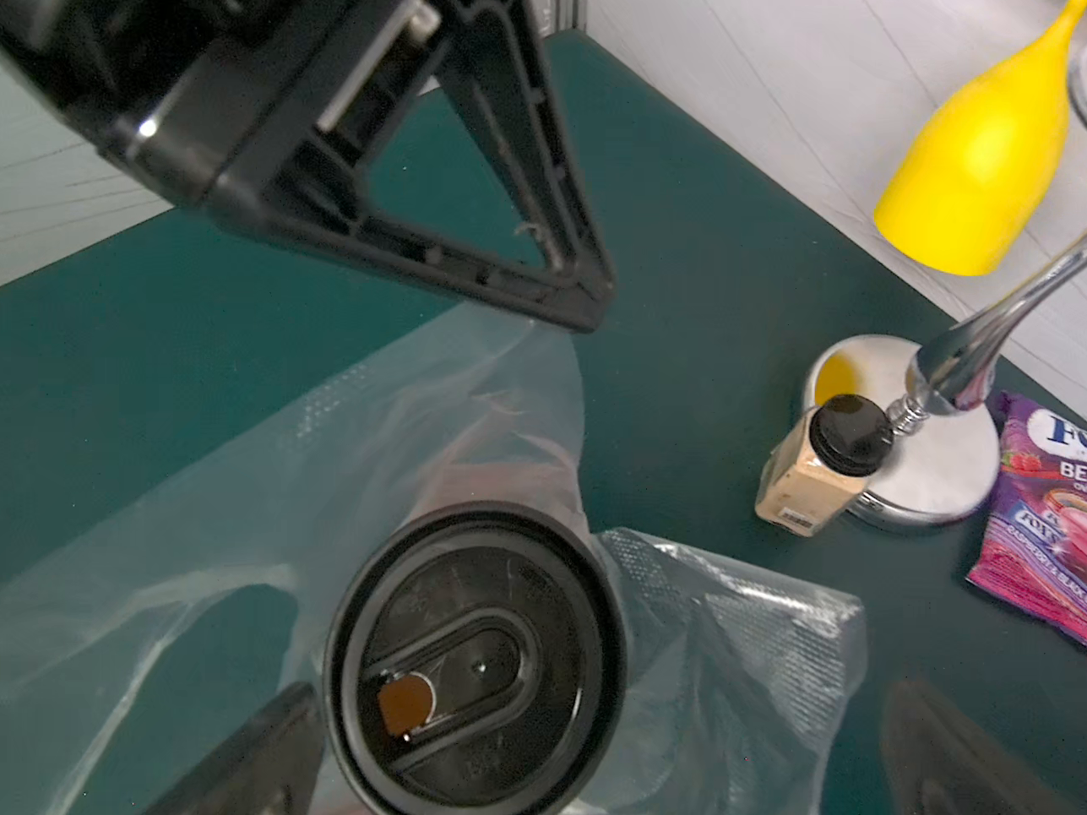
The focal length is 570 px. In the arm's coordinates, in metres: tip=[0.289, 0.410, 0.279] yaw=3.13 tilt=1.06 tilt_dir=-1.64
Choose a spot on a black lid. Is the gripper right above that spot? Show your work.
Black lid: at (851, 434)
Where the gripper would land: (545, 778)
Gap right in the image ≈ 0.158 m
Gap up in the image ≈ 0.149 m
Image right, in the arm's axes = (cos(yaw), sin(yaw)) = (cos(3.13), sin(3.13)) = (-1.000, 0.012)
Image up, in the arm's axes = (-sin(yaw), cos(yaw)) = (-0.012, -1.000)
Move = gap right * image right + gap up * image up = 0.158 * (-1.000, 0.012) + 0.149 * (-0.012, -1.000) = (-0.160, -0.147) m
New position = tip + move = (0.289, 0.410) + (-0.160, -0.147) = (0.129, 0.263) m
Length of the move = sqrt((-0.160)^2 + (-0.147)^2) = 0.217 m
Lined up (within 0.02 m)? 0.217 >= 0.02, so no
